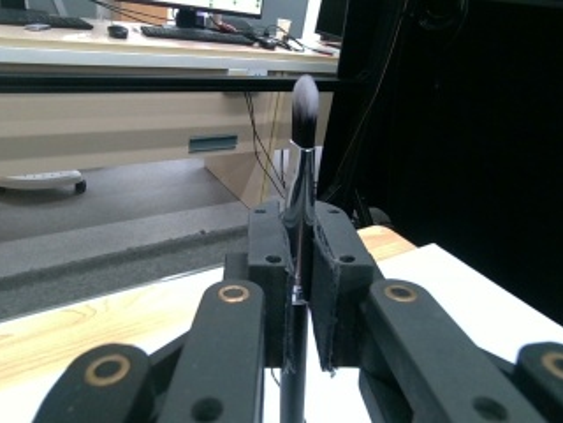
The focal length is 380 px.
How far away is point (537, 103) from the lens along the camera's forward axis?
1.13 metres

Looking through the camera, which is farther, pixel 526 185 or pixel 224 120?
pixel 224 120

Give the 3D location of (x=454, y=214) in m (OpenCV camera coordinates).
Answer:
(0.616, 0.009, 1.411)

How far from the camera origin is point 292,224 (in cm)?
9.8

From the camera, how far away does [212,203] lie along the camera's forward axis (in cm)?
186.8

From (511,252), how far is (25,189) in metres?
1.95

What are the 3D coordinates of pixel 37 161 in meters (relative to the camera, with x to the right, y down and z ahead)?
(-0.793, -0.163, 1.181)

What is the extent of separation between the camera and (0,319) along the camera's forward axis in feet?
3.53

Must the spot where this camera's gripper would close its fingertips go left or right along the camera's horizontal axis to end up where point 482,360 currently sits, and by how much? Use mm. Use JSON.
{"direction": "right", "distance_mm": 27}

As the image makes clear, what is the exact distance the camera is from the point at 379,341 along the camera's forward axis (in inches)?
2.71

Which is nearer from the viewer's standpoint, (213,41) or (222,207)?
(213,41)

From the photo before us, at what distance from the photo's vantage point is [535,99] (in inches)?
44.37

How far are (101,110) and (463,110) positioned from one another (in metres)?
1.21

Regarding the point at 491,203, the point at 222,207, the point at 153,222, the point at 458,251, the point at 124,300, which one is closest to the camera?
the point at 124,300

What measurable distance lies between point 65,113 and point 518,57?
4.494 feet

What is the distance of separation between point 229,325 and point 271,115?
5.372ft

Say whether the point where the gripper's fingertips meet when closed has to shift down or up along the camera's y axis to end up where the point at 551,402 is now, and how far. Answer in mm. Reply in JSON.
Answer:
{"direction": "down", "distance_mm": 18}

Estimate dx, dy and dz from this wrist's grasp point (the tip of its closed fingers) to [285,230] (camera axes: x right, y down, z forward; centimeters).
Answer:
(0.0, -0.3, -1.7)

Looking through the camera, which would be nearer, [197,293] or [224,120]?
[197,293]

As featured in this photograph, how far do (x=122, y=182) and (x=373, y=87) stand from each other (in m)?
1.27

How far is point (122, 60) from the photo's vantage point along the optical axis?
114.3 centimetres

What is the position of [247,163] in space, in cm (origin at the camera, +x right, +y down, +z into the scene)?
(-16.9, -23.3, 183.4)

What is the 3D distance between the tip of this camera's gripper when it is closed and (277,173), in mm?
1764

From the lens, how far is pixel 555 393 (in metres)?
0.05

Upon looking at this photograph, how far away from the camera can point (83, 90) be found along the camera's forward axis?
2.823ft

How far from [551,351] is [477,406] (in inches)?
0.77

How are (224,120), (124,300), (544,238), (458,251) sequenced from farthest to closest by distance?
(224,120) → (458,251) → (544,238) → (124,300)
